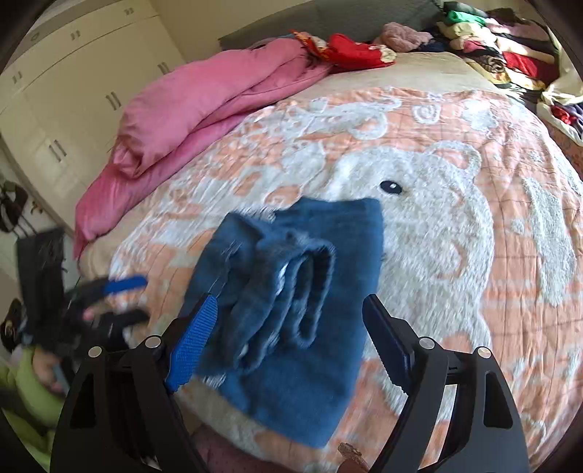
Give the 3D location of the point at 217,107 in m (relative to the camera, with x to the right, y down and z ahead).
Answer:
(-0.219, -0.400, 0.568)

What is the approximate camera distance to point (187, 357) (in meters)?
0.077

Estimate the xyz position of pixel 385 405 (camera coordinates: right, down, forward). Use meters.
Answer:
(0.075, 0.131, 0.126)

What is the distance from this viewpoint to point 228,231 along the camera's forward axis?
0.236 metres

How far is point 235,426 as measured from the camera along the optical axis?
16.5 centimetres

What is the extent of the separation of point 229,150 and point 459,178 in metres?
0.482

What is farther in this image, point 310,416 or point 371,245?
point 371,245

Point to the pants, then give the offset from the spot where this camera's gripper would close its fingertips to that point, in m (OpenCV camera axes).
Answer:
(291, 327), offset (0.001, 0.033, 0.035)

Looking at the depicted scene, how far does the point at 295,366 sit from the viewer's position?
168 mm

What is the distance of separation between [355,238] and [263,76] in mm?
785

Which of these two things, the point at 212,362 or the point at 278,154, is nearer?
the point at 212,362

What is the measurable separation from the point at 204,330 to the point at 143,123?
24.18 inches

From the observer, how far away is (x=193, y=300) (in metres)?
0.200

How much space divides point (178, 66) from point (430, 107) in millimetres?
3025

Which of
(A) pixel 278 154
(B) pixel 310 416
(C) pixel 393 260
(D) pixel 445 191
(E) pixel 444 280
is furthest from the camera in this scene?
(A) pixel 278 154

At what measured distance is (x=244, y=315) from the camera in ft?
0.524

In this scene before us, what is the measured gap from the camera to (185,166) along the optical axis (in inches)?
25.26

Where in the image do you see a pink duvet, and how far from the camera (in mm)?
(204, 106), 522 mm

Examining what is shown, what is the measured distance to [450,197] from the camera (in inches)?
8.30
